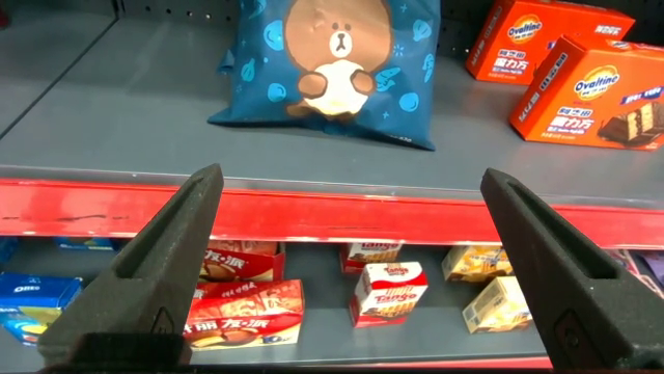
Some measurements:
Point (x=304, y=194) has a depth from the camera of 10 inches.
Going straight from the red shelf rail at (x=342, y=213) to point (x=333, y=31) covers 6 inches.
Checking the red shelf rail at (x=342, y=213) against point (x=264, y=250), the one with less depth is the red shelf rail at (x=342, y=213).
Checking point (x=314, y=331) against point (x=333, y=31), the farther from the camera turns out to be point (x=314, y=331).
